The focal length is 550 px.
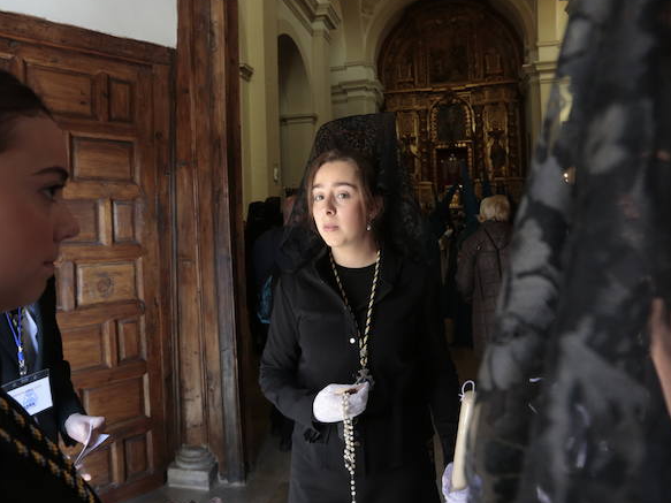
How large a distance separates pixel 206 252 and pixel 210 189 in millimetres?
414

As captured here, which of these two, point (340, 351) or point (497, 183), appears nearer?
point (340, 351)

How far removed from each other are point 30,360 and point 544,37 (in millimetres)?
13235

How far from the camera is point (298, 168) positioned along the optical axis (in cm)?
976

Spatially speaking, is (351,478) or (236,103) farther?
(236,103)

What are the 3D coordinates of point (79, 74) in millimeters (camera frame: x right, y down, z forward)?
(-1504, -1047, 3253)

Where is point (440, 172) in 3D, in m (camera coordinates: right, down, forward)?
(3.09, -2.34, 16.03)

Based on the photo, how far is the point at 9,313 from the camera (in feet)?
7.08

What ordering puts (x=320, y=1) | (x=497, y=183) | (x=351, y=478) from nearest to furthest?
1. (x=351, y=478)
2. (x=320, y=1)
3. (x=497, y=183)

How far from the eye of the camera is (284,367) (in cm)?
200

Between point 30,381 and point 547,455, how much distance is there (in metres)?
2.04

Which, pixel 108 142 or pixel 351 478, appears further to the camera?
pixel 108 142

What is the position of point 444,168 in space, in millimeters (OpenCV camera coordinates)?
(3218, -2439, 15980)

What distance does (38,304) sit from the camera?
220cm

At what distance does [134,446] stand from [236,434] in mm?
644

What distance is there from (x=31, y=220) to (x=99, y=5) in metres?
3.15

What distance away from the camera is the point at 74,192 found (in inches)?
127

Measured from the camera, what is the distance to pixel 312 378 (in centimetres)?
190

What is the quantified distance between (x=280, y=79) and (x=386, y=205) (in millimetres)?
8251

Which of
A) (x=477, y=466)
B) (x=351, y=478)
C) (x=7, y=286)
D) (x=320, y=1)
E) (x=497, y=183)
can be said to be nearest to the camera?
(x=477, y=466)

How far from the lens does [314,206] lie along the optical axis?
193 cm

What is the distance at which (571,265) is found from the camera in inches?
18.5

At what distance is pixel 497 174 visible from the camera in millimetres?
15642
